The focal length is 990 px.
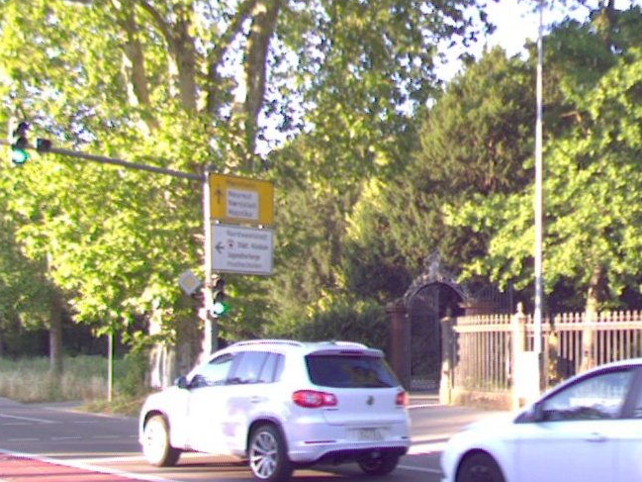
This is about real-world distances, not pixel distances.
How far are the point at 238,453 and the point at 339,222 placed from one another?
150ft

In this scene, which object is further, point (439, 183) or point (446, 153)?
point (439, 183)

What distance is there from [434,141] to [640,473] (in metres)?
37.4

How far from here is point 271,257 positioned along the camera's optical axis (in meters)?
23.9

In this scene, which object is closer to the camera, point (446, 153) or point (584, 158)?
point (584, 158)

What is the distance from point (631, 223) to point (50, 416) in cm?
1532

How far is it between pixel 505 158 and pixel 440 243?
4.75 metres

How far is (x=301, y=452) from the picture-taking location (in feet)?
36.5

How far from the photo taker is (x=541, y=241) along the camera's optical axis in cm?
2030

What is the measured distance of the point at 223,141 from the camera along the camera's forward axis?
24.7 m

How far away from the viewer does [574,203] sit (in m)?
21.5

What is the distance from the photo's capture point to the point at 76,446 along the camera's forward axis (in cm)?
1729

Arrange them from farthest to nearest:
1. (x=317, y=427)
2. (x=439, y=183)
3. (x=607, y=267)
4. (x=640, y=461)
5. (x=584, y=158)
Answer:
(x=439, y=183) > (x=584, y=158) > (x=607, y=267) > (x=317, y=427) > (x=640, y=461)

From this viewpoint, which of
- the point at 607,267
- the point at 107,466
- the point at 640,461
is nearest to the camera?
the point at 640,461

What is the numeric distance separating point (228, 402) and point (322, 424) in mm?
1623

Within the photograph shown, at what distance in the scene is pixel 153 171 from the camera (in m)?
22.7

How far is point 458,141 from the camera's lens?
143 ft

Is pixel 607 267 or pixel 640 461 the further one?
pixel 607 267

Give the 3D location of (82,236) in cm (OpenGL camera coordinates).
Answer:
(-574, 7, -2639)

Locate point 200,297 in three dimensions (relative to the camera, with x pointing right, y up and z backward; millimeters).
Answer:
(-2896, -1383, -25650)

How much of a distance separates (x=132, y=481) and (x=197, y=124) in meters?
13.9

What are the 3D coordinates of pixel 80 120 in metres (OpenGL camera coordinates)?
(-8.03, 3.96, -37.01)

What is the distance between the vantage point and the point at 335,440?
11.2 metres
